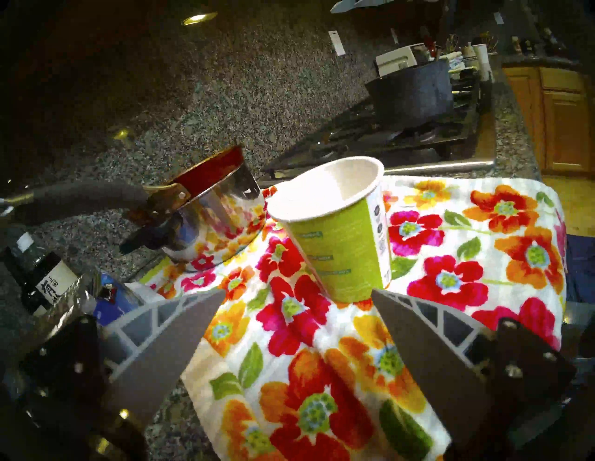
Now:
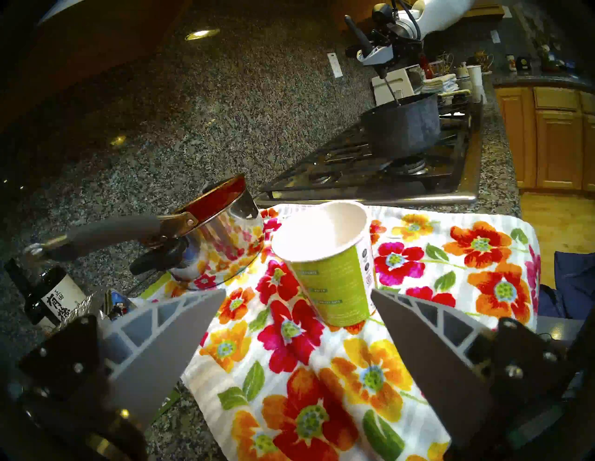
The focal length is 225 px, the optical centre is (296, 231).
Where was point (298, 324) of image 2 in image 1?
[300, 302]
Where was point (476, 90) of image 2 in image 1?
[483, 68]
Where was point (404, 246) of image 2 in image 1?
[420, 214]
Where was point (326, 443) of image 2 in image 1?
[335, 440]
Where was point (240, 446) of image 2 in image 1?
[230, 443]
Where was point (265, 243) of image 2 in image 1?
[266, 221]
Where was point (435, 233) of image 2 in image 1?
[453, 199]
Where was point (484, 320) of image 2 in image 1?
[517, 288]
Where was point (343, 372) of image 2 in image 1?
[354, 354]
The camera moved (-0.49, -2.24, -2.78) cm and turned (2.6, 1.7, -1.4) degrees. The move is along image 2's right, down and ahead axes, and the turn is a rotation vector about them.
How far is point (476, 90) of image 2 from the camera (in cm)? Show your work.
In image 1: (483, 68)
Lens distortion: too large to triangulate
Depth by eye: about 90.1 cm
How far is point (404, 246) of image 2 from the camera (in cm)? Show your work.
In image 1: (420, 214)
Lens distortion: small
Without the rotation = (420, 214) rotated by (-2.6, -1.7, 1.4) degrees = (411, 227)
Disparity in y = 227 - 246 = -19 px
Pixels from centre = 227 - 231 = -4 px
Depth = (focal length * move down - pixels from centre * move ahead) / disparity = (225 * (-2.24) - (-4) * (-2.78)) / (-19) = (-504 - 11.12) / (-19) = -515.12 / (-19) = 27.1 cm
